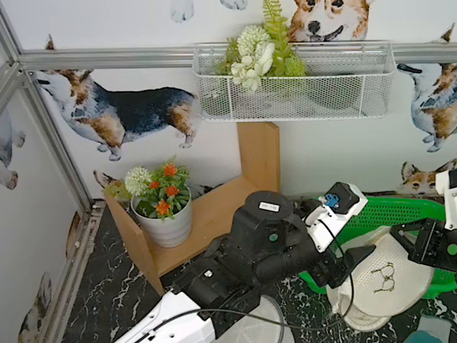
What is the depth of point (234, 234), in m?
0.521
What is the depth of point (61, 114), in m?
1.058
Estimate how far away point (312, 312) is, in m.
1.012
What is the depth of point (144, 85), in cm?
101.3
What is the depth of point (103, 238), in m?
1.158
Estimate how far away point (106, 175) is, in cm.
120.6
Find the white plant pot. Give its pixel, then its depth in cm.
(173, 231), 99.1 cm
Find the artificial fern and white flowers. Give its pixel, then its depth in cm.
(257, 53), 80.3 cm
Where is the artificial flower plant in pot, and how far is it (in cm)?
(160, 198), 94.2 cm
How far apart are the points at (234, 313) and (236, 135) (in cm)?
69.1
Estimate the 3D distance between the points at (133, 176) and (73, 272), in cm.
34.6
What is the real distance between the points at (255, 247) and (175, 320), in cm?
11.8
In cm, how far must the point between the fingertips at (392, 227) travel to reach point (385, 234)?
2.0
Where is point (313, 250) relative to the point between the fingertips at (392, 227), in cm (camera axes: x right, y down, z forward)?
-13.4, 3.3, -12.0
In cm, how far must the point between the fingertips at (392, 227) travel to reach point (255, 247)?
29.0
